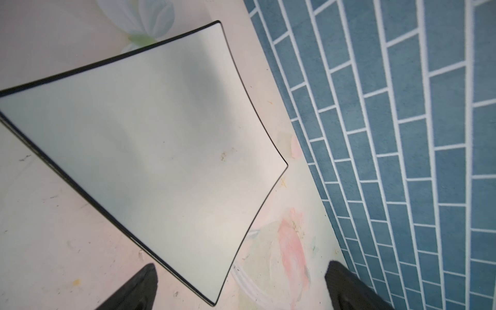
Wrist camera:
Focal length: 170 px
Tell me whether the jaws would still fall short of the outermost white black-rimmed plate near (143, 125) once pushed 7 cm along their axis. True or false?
True

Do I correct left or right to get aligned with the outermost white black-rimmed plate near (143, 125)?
left

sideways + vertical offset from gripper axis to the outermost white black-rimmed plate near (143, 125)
Left: 9.7 cm and up: 4.6 cm

